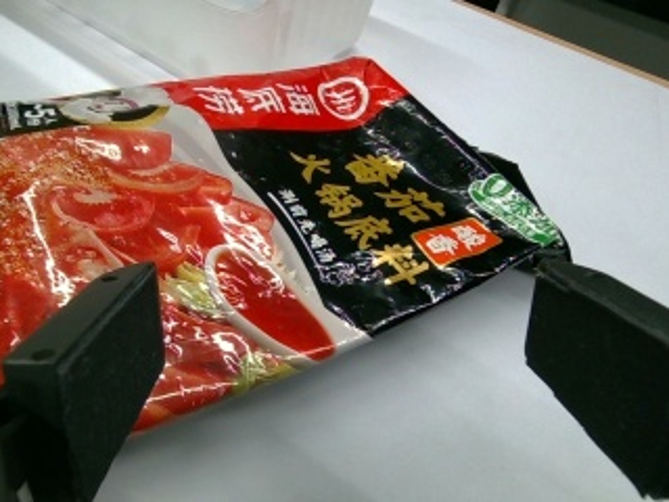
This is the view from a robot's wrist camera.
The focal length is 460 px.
Prompt: Which of pixel (237,47) and pixel (477,283) is at the greater distance from the camera? Reply in plain English.
Response: I think pixel (237,47).

Prompt: How far is pixel (216,51) beyond the red packet at (208,210) as seen from the camera? Reply in plain English.
Response: I'd say 0.067 meters.

Prompt: What's the range from the camera to pixel (80,415)? Reply in plain English.
Response: Around 0.060 meters.

